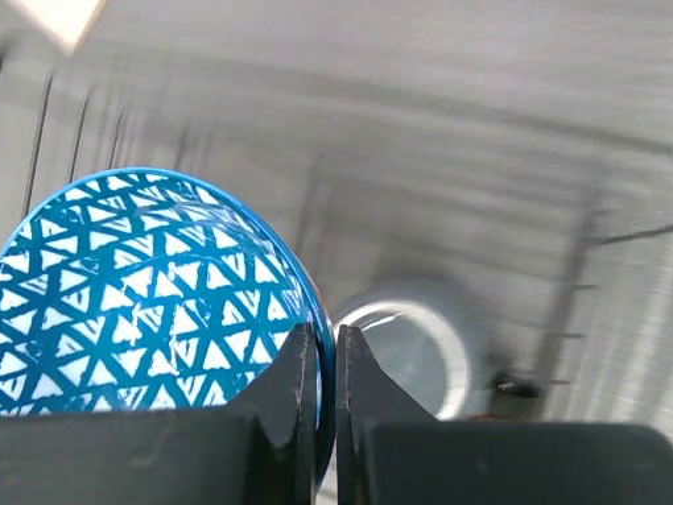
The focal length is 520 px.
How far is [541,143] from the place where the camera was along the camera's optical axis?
335 millimetres

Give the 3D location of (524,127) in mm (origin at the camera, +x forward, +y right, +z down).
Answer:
(338, 122, -81)

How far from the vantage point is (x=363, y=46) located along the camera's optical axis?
14.53 inches

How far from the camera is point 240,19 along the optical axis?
0.40 metres

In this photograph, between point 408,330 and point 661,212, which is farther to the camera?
point 661,212

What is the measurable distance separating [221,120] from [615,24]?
0.28 metres

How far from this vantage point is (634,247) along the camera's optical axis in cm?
31.9

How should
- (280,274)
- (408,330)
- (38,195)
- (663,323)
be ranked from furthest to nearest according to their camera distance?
(38,195), (663,323), (408,330), (280,274)

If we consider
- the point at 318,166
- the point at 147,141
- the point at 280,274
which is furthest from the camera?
the point at 147,141

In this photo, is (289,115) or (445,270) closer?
(445,270)

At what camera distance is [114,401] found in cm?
16.3

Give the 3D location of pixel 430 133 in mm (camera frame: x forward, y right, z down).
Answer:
(355, 64, -81)

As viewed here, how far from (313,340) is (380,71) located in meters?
0.28

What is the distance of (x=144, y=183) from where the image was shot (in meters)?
0.14

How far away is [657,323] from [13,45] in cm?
55.5

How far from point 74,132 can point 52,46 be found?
78 millimetres

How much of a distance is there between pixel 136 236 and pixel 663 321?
0.31 metres

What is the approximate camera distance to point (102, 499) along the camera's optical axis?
30 mm

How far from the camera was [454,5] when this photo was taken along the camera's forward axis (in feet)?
1.15

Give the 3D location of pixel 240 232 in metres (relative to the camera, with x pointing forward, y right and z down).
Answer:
(0.154, -0.028, -0.006)

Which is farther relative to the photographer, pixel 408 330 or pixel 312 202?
pixel 312 202

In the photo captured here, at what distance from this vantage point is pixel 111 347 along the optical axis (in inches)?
6.50

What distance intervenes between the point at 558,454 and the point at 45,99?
1.699 feet
